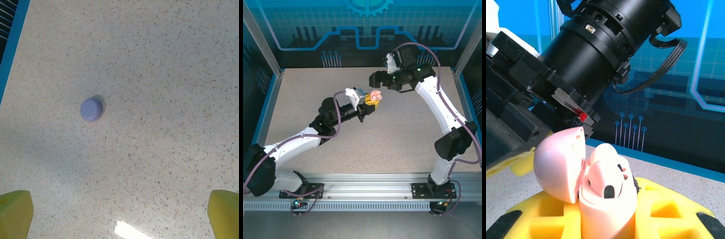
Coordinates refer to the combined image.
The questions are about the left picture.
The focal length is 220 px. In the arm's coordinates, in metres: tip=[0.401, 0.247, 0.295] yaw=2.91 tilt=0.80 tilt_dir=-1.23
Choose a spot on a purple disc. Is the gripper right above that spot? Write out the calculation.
Purple disc: at (91, 109)
Spot straight below the gripper: (206, 172)
Gap right in the picture ≈ -0.208 m
Gap up in the picture ≈ 0.124 m
Picture right, in the arm's axes = (cos(yaw), sin(yaw)) = (cos(2.91), sin(2.91)) = (-0.973, 0.230)
Picture up, in the arm's axes = (-sin(yaw), cos(yaw)) = (-0.230, -0.973)
Move = gap right × picture right + gap up × picture up = -0.208 × (-0.973, 0.230) + 0.124 × (-0.230, -0.973) = (0.174, -0.168) m
Target = tip + move = (0.401, 0.247) + (0.174, -0.168) = (0.575, 0.079) m
Length of the move = √(0.174² + (-0.168)²) = 0.242 m
Lined up (within 0.02 m)? 0.242 ≥ 0.02, so no
